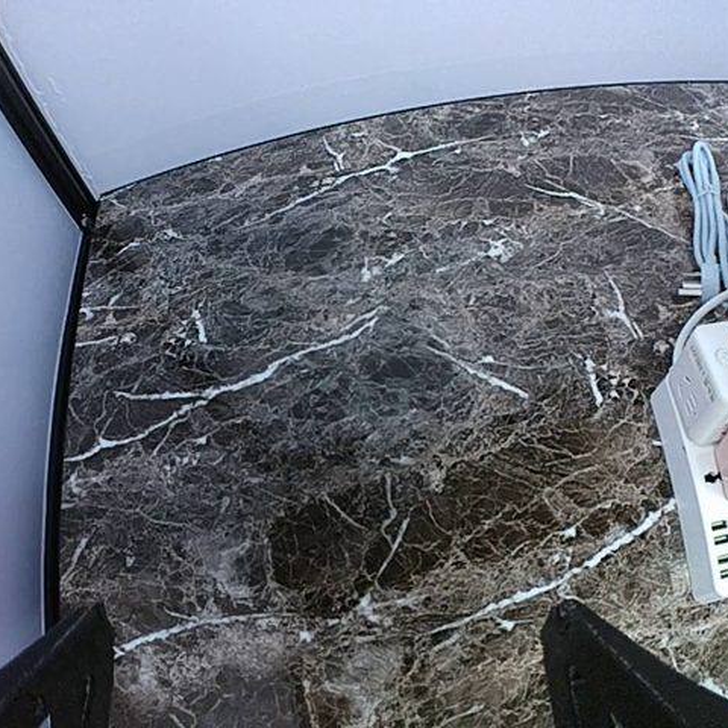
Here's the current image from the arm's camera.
[request] Could you estimate how far the white power strip @ (724, 534) is from the fingertips of the gripper (cm)? No need to be exact. Say it as you would aloud.
[reply] twenty-nine centimetres
